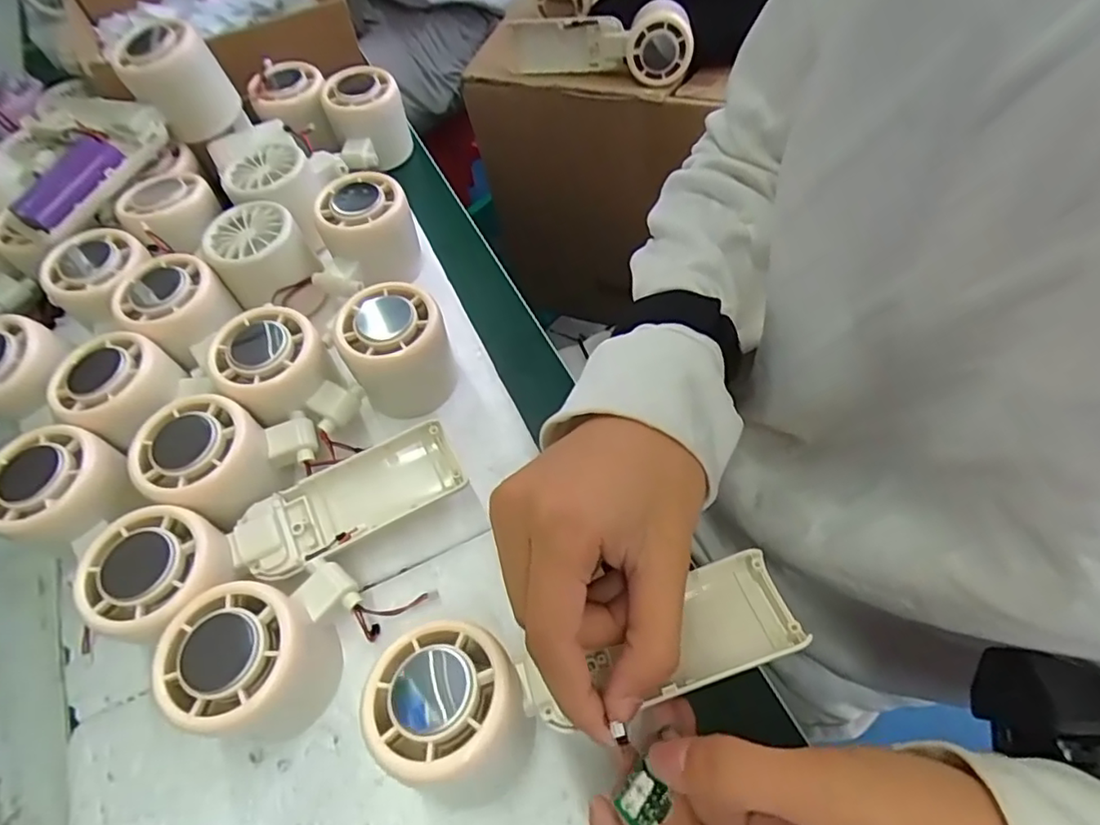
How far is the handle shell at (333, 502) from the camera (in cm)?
30.2
